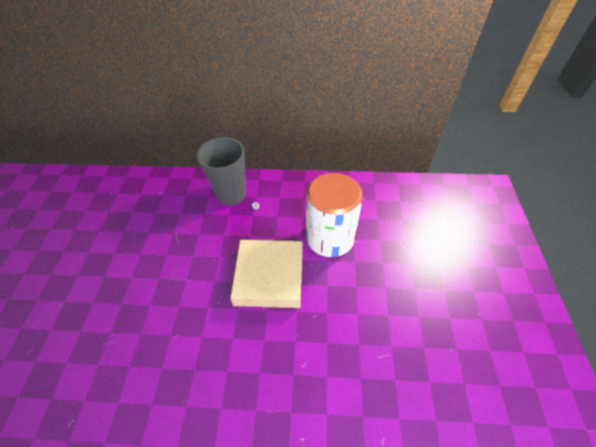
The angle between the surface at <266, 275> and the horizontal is 0°.
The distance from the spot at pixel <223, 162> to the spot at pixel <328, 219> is 9.2 inches.
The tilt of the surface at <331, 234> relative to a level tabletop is 90°.
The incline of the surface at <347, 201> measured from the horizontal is 1°.
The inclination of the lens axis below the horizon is 53°.
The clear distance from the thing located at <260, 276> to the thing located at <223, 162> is 3.6 inches.
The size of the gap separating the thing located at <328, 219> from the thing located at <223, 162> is 4.7 inches.
